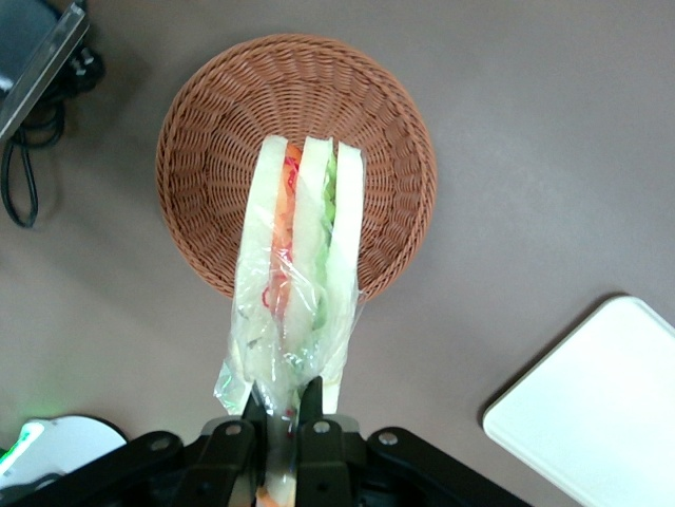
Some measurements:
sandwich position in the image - (297,264)
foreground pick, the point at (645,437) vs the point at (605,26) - The point at (605,26)
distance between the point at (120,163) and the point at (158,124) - 6.8 cm
